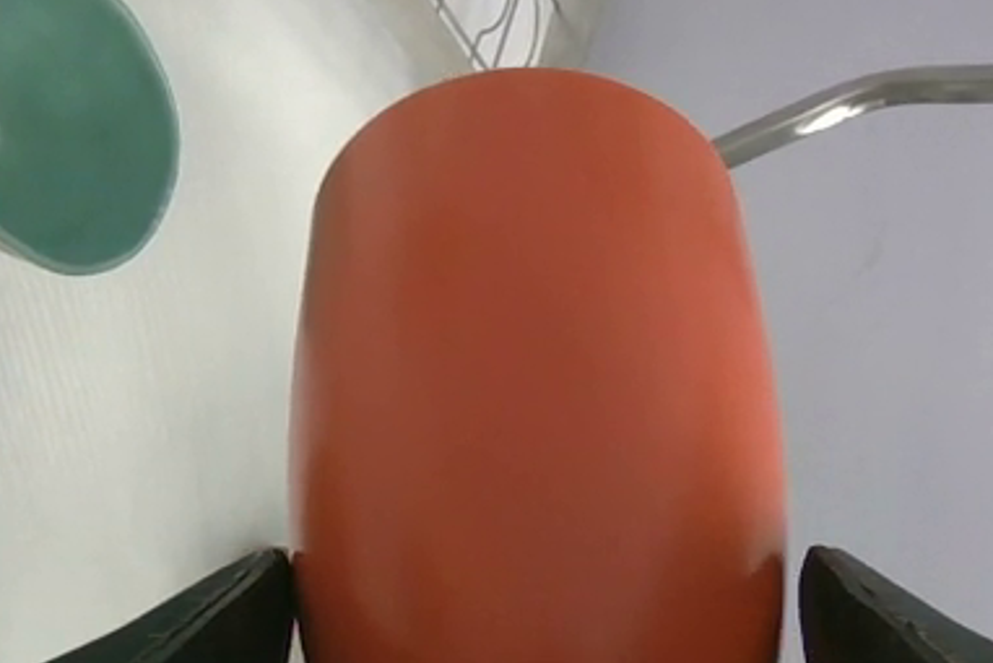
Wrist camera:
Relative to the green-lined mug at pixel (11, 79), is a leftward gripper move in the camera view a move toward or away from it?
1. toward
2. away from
1.
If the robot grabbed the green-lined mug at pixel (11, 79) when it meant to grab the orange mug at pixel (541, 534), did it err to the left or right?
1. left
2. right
1.
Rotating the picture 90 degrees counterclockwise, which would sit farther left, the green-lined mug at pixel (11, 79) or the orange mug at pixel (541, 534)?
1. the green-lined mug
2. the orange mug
1.
